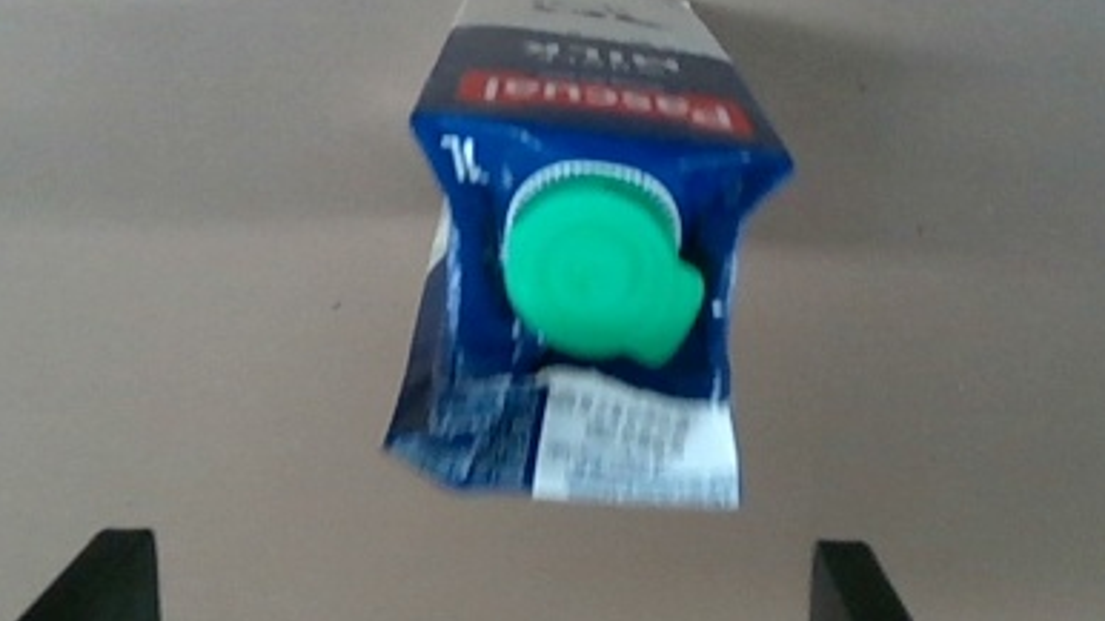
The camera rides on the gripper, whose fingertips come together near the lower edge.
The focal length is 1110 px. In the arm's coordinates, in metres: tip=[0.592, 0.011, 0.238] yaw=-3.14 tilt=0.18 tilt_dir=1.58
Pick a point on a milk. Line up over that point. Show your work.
Milk: at (591, 258)
Where the gripper would land: (499, 458)
Gap right in the image ≈ 0.017 m
Gap up in the image ≈ 0.039 m
Image right, in the arm's axes = (cos(yaw), sin(yaw)) = (cos(-3.14), sin(-3.14)) = (-1.000, -0.002)
Image up, in the arm's axes = (-sin(yaw), cos(yaw)) = (0.002, -1.000)
Move = gap right × image right + gap up × image up = 0.017 × (-1.000, -0.002) + 0.039 × (0.002, -1.000) = (-0.017, -0.039) m
New position = tip + move = (0.592, 0.011) + (-0.017, -0.039) = (0.575, -0.028) m
Distance to move = √((-0.017)² + (-0.039)²) = 0.043 m
Lined up already (within 0.02 m)? 0.043 ≥ 0.02, so no
